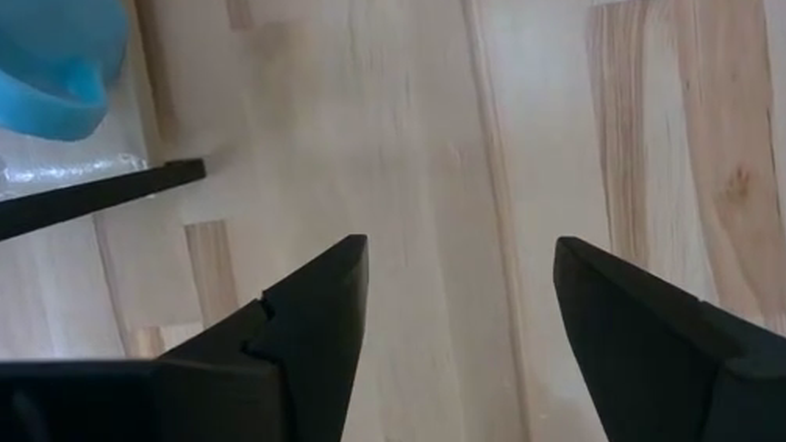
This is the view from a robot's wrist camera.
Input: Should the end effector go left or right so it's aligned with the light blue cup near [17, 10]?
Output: With the gripper as reference, the light blue cup near [17, 10] sits to the left.
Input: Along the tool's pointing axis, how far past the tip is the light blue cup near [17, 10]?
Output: The remaining forward travel before the fingers are even with the light blue cup near [17, 10] is 6.3 centimeters.
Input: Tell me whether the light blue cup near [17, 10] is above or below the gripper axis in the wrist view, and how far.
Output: The TCP, moving up or down in the tool frame to center on the light blue cup near [17, 10], needs to go 4.9 centimeters up.
